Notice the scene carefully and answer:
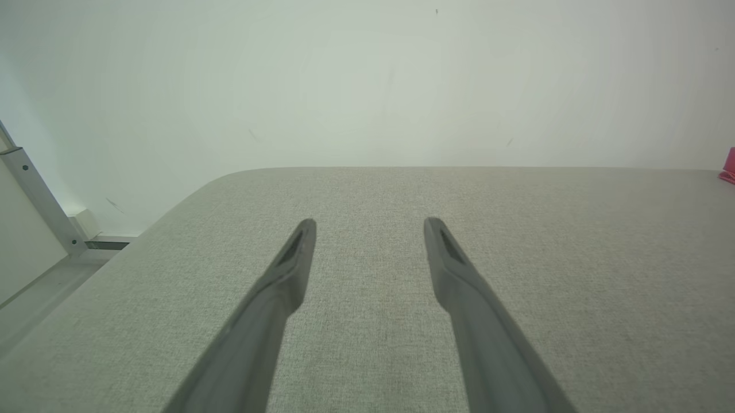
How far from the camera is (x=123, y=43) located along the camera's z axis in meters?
0.56

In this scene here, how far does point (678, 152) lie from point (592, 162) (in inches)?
8.07

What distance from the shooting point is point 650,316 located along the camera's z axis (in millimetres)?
209

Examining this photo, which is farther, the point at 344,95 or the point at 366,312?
the point at 344,95

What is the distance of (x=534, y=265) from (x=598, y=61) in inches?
22.05

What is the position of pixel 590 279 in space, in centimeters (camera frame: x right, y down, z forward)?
(19.8, 5.4, 24.1)

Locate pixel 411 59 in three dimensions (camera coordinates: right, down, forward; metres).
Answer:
(0.088, -0.323, 0.559)

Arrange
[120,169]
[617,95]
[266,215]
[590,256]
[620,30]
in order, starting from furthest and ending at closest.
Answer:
[120,169]
[617,95]
[620,30]
[266,215]
[590,256]

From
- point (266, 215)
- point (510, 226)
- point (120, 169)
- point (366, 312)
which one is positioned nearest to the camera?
point (366, 312)

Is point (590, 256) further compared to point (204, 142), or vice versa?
point (204, 142)

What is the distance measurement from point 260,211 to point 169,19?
0.51 meters

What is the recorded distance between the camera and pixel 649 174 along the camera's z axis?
1.476 ft

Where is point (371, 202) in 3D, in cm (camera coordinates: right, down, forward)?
(0.4, -2.1, 36.1)

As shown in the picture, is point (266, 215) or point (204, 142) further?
point (204, 142)

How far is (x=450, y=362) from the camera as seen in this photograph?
19.3 centimetres

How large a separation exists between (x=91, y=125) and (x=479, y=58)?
3.015 ft

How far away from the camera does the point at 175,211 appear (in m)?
0.40

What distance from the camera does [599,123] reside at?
23.66 inches

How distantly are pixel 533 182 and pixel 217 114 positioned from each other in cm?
65.4

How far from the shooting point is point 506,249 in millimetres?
274

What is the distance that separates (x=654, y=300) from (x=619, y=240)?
81 mm

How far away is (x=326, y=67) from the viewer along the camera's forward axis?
0.57 metres

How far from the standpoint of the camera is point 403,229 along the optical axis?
0.31m
